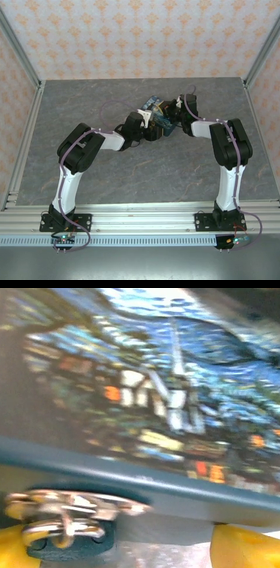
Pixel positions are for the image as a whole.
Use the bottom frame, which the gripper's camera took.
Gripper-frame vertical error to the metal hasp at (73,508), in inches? up 1.1
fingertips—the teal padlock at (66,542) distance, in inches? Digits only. 1.0
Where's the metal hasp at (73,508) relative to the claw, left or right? left
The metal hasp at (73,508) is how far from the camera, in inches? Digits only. 2.5
